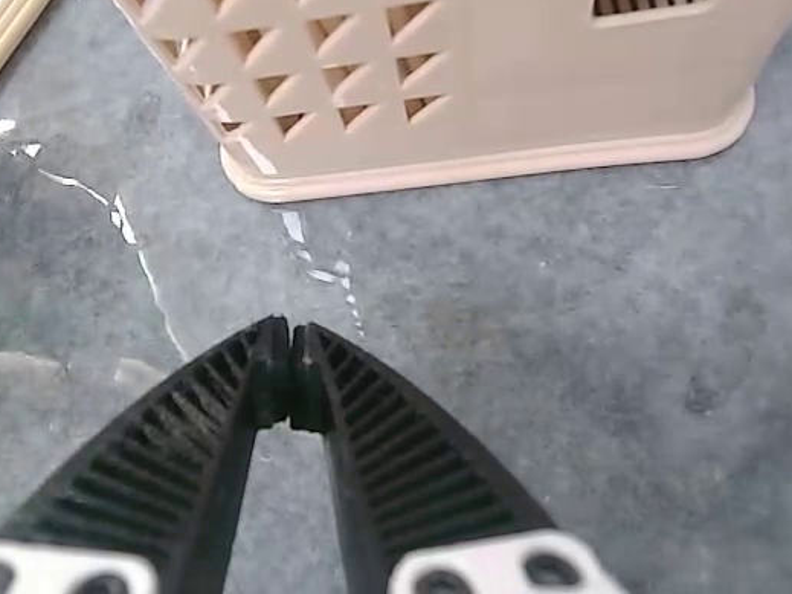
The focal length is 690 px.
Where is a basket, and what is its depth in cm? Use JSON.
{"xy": [453, 60], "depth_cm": 14.4}
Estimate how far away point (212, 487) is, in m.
0.088
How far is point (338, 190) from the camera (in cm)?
19.3
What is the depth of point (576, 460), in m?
0.156
